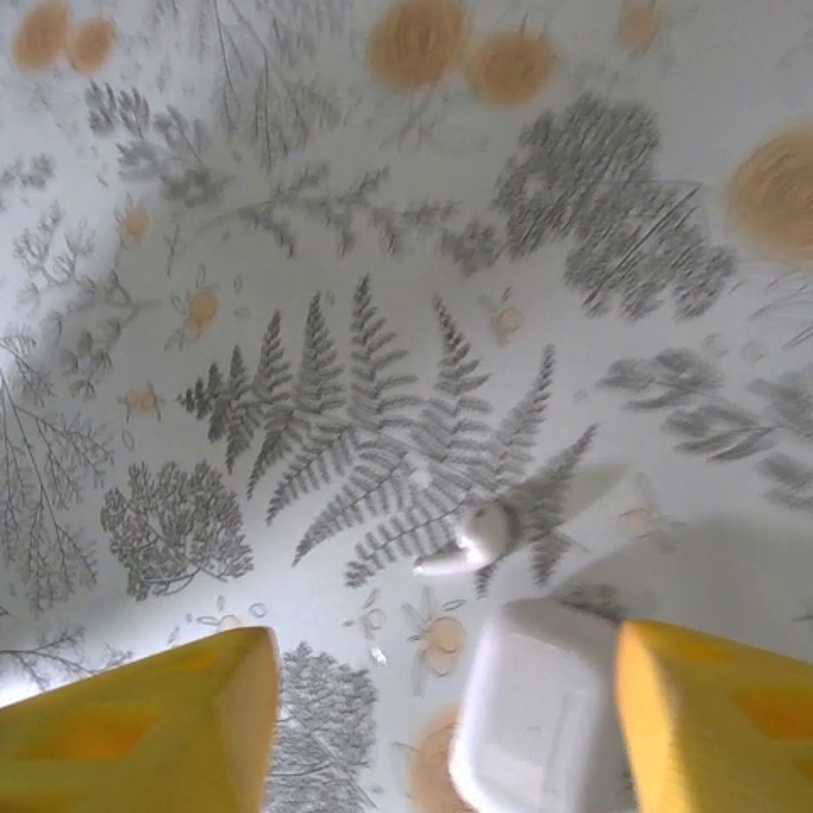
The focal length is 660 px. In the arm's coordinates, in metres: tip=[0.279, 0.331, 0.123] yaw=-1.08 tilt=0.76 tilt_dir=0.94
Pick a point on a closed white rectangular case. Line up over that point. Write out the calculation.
Closed white rectangular case: pixel (546, 713)
Spot straight below the gripper: (576, 610)
Gap right in the picture ≈ -0.008 m
Gap up in the picture ≈ -0.025 m
Picture right, in the arm's axes = (cos(yaw), sin(yaw)) = (cos(-1.08), sin(-1.08)) = (0.471, -0.882)
Picture up, in the arm's axes = (-sin(yaw), cos(yaw)) = (0.882, 0.471)
Move = gap right × picture right + gap up × picture up = -0.008 × (0.471, -0.882) + (-0.025) × (0.882, 0.471) = (-0.026, -0.005) m
Target = tip + move = (0.279, 0.331) + (-0.026, -0.005) = (0.253, 0.326) m
Distance to move = √((-0.026)² + (-0.005)²) = 0.026 m
Lined up to begin with (within 0.02 m)? 0.026 ≥ 0.02, so no
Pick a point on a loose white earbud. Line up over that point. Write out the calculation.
Loose white earbud: pixel (486, 534)
Spot straight below the gripper: (576, 610)
Gap right in the picture ≈ -0.026 m
Gap up in the picture ≈ 0.021 m
Picture right, in the arm's axes = (cos(yaw), sin(yaw)) = (cos(-1.08), sin(-1.08)) = (0.471, -0.882)
Picture up, in the arm's axes = (-sin(yaw), cos(yaw)) = (0.882, 0.471)
Move = gap right × picture right + gap up × picture up = -0.026 × (0.471, -0.882) + 0.021 × (0.882, 0.471) = (0.006, 0.033) m
Target = tip + move = (0.279, 0.331) + (0.006, 0.033) = (0.285, 0.364) m
Distance to move = √(0.006² + 0.033²) = 0.034 m
Lined up to begin with (within 0.02 m)? 0.034 ≥ 0.02, so no
